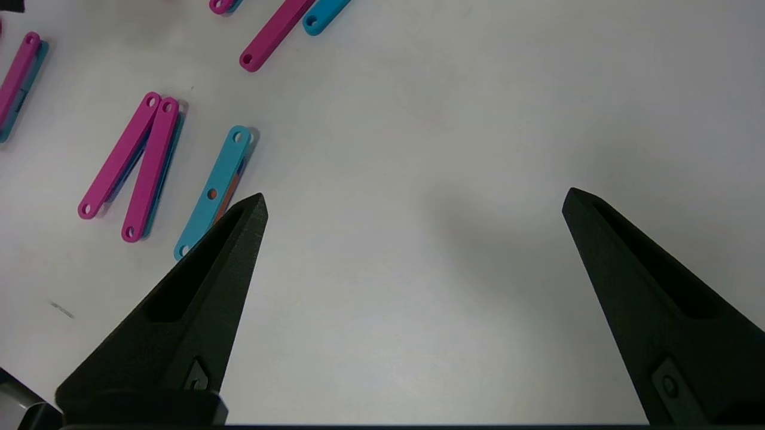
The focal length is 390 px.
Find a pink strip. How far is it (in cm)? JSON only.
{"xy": [139, 124], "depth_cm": 34.0}
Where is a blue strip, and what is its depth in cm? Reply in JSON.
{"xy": [235, 151], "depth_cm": 30.9}
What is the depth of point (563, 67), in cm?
26.3
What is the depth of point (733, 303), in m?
0.217
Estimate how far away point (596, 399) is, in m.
0.225
